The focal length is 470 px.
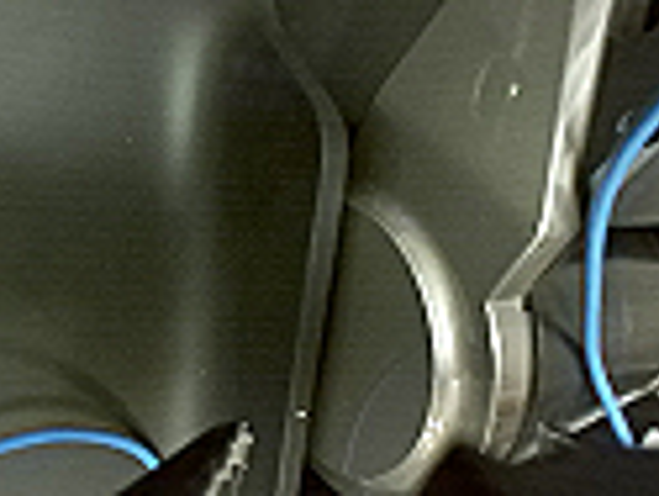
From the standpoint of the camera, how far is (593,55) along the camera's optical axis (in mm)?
122

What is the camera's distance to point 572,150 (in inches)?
4.77

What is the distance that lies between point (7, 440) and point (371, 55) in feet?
0.734

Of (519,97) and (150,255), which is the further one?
(150,255)

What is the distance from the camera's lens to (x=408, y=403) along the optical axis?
0.142 metres

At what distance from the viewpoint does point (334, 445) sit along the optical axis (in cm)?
16.8

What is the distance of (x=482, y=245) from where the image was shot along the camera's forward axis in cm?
12.9

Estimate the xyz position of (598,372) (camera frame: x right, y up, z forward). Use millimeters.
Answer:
(85, -39, 154)

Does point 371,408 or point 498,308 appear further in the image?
point 371,408

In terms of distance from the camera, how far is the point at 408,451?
14.4 cm

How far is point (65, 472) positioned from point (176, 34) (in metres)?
0.149

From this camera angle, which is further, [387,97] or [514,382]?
[387,97]

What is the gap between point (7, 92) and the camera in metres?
0.127

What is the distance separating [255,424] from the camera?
170 millimetres

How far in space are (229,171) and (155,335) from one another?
6.3 cm

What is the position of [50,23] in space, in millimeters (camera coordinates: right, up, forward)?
(-80, 65, 132)

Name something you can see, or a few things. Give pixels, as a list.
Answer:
- blue cable (593, 266)

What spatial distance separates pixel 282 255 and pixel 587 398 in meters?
0.117
